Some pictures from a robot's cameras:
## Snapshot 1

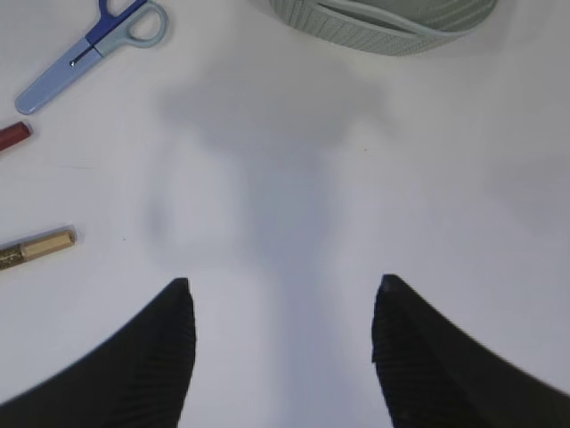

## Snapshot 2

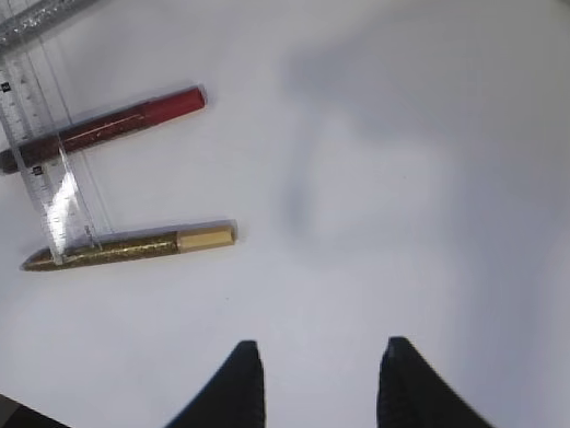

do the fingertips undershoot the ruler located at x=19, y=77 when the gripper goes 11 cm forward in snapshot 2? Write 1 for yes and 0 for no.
1
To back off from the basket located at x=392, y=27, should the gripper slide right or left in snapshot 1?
left
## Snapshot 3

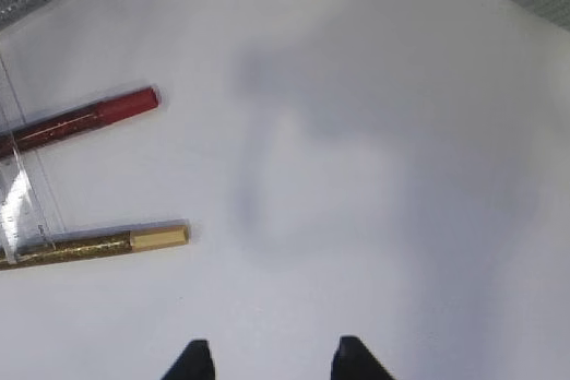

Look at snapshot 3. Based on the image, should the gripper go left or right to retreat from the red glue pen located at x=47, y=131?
right
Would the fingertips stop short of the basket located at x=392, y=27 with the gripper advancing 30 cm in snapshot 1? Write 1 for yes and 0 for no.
0
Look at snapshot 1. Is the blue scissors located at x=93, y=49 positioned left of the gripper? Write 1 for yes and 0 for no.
1
